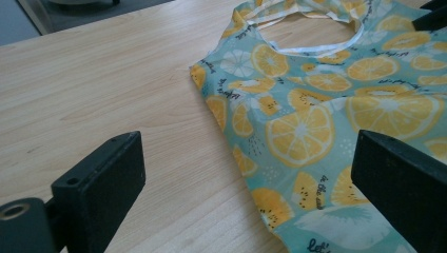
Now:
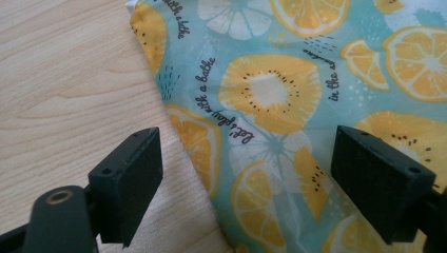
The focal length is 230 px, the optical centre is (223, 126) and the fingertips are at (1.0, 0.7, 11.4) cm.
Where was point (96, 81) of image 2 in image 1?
[162, 119]
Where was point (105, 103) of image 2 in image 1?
[168, 129]
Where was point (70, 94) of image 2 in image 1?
[148, 125]
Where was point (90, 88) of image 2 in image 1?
[159, 122]
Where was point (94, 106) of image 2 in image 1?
[162, 131]
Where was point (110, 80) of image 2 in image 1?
[170, 119]
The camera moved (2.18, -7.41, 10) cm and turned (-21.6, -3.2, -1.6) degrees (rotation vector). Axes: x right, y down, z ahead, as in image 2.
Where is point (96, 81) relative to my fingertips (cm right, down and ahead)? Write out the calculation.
In image 1: (162, 119)
Lens distortion: small
Without the rotation = (162, 119) rotated by (21.6, 3.2, 1.6) degrees = (172, 26)
Disparity in x = 172 - 96 = 76 px
Pixels from centre = 172 - 223 = -51 px
Depth = (focal length * move right - pixels from centre * move ahead) / disparity = (230 * 2.18 - (-51) * 10) / 76 = (501.4 - (-510)) / 76 = 1011.4 / 76 = 13.3 cm
Right of the camera = (x - centre x) * depth / focal length = (96 - 223) * 13.3 / 230 = -7.3 cm
Down from the camera = (y - centre y) * depth / focal length = (81 - 126) * 13.3 / 230 = -2.6 cm
From the fingertips = (right, down, depth) - fingertips = (-7.3, -2.6, 13.3) - (1.0, 0.7, 11.4) = (-8.3, -3.3, 1.9) cm
Between the fingers? no
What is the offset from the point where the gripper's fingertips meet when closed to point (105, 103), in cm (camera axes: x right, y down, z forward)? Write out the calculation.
In image 1: (168, 129)
Lens distortion: small
Without the rotation = (168, 129) rotated by (21.6, 3.2, 1.6) degrees = (179, 37)
Disparity in x = 179 - 105 = 74 px
Pixels from centre = 179 - 223 = -44 px
Depth = (focal length * move right - pixels from centre * move ahead) / disparity = (230 * 2.18 - (-44) * 10) / 74 = (501.4 - (-440)) / 74 = 941.4 / 74 = 12.7 cm
Right of the camera = (x - centre x) * depth / focal length = (105 - 223) * 12.7 / 230 = -6.5 cm
Down from the camera = (y - centre y) * depth / focal length = (103 - 126) * 12.7 / 230 = -1.3 cm
From the fingertips = (right, down, depth) - fingertips = (-6.5, -1.3, 12.7) - (1.0, 0.7, 11.4) = (-7.5, -2.0, 1.3) cm
Between the fingers? no
